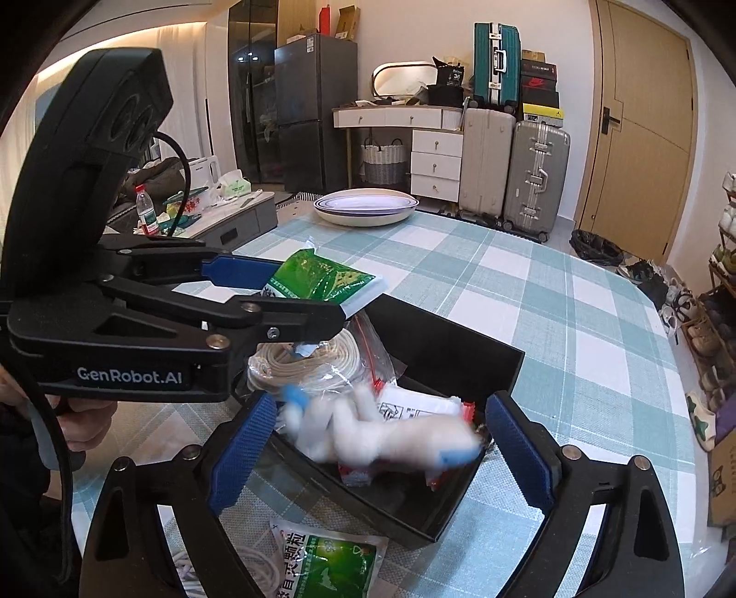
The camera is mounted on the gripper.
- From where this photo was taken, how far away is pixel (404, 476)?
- 0.164 m
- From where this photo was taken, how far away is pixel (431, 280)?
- 0.348 m
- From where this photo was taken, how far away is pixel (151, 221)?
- 0.693 m
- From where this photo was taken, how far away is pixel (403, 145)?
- 1.769 m
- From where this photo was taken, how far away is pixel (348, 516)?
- 0.144 m
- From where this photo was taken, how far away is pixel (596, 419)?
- 0.186 m
